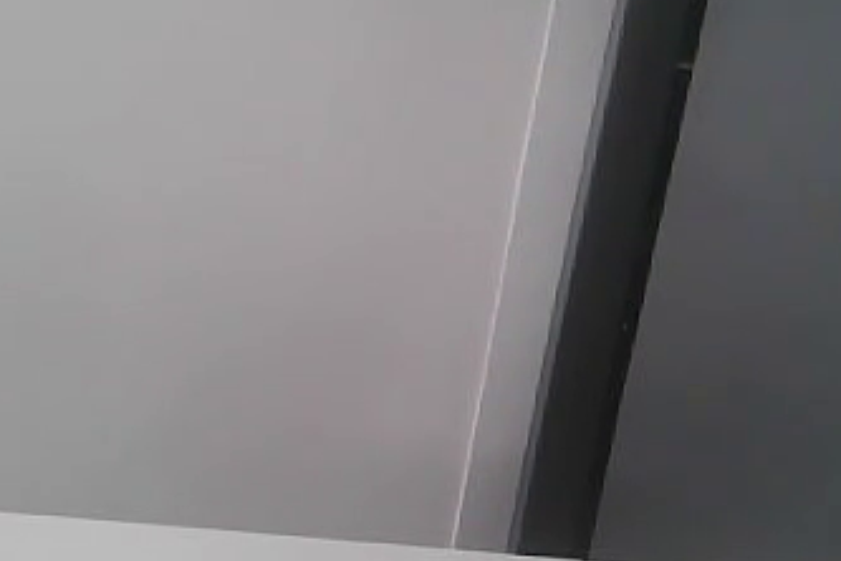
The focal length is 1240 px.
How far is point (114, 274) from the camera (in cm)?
105.7
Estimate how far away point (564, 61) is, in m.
1.036
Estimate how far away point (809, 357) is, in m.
1.060
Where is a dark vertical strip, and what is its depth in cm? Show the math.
Location: (561, 438)
Edges: (588, 197), (659, 212)
Span in the image = √((659 − 588)² + (212 − 197)²) = 73 px
Physical span ≈ 6.1 cm
Distance = focal length × physical span / span in the image = 1240 × 6.1 / 73 = 103.6 cm
